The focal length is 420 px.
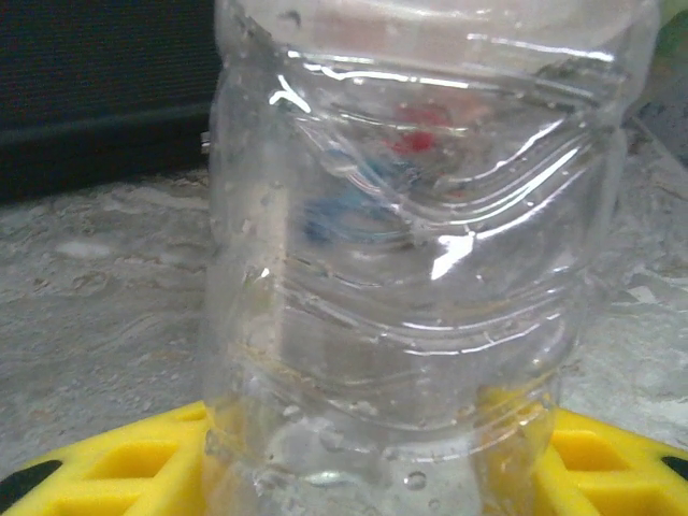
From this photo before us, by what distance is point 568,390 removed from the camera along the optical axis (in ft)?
1.145

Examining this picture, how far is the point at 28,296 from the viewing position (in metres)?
0.268

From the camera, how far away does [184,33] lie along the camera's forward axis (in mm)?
322

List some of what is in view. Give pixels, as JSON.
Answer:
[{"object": "clear bottle", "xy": [419, 269]}]

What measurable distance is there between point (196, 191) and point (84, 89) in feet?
0.327

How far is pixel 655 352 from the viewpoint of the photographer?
395 mm

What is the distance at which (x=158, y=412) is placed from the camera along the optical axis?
260 mm

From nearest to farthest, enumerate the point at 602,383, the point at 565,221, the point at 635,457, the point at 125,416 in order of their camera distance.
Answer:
the point at 635,457, the point at 125,416, the point at 602,383, the point at 565,221

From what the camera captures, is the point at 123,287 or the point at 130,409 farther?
the point at 123,287

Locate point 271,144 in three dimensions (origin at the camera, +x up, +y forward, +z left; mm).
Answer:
(85, 314, 58)

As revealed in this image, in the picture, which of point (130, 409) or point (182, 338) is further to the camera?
point (182, 338)

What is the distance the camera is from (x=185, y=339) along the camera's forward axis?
0.930 feet

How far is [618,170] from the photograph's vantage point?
50.2cm

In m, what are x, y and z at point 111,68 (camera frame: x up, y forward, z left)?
(0.132, 0.288, 0.165)

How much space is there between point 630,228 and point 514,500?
1.639 ft

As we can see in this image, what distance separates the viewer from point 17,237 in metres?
0.283

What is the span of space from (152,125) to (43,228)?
105 mm

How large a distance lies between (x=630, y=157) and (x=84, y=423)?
2.070 feet
